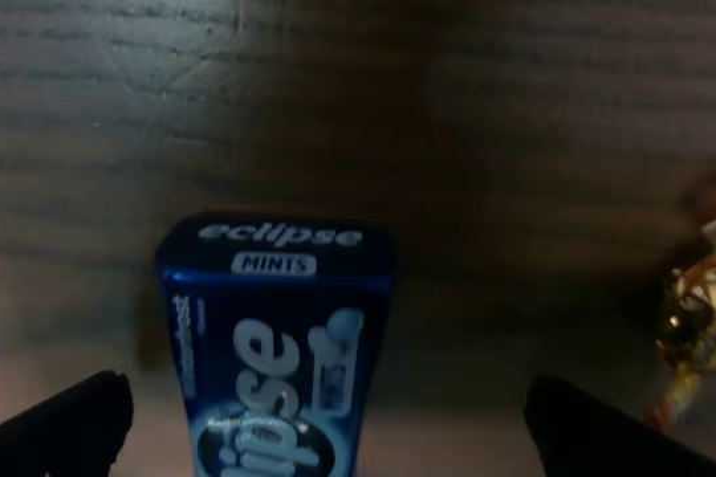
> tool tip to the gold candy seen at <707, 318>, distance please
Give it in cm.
I'd put it at 7.4 cm.
